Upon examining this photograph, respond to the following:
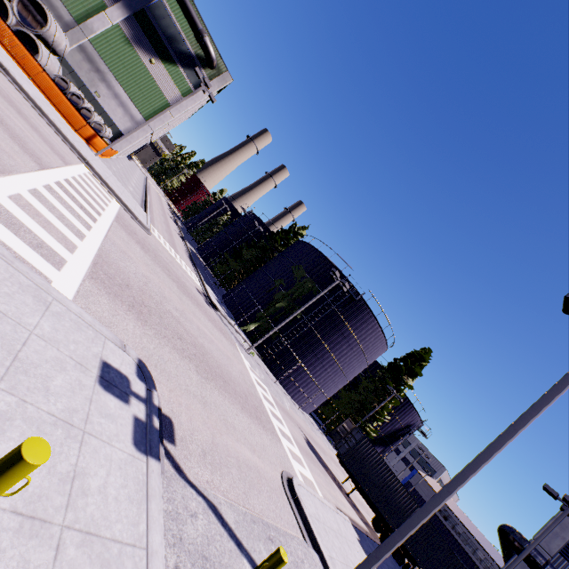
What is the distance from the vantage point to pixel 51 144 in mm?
13531

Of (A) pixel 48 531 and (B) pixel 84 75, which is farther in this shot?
(B) pixel 84 75

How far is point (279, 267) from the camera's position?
33.3m

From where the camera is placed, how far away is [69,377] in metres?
4.52

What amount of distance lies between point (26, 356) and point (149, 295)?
777cm

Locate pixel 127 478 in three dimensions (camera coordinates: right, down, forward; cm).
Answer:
(-232, 287, 421)

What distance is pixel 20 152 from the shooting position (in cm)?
962

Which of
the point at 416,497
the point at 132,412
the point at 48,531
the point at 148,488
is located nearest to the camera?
the point at 48,531

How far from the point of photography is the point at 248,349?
2350cm

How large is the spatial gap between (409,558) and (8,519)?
2669 cm

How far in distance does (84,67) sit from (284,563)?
36.2 m

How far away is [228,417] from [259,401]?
631cm

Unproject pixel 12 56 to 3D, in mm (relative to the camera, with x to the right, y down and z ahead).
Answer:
(-16498, -13852, 17281)

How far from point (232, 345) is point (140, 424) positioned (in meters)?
15.4

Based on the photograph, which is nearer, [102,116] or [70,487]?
[70,487]

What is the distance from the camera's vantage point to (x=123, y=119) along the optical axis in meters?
27.8

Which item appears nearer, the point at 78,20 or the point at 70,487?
the point at 70,487

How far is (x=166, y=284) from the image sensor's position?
50.5 feet

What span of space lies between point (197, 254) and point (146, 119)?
21.5m

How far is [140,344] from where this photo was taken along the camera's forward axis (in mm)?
8055

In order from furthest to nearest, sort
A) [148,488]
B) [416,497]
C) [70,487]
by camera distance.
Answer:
[416,497] → [148,488] → [70,487]

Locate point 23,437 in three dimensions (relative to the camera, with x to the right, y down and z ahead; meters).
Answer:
(-3.02, 1.77, 3.29)

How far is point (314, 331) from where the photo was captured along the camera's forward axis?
95.9 feet
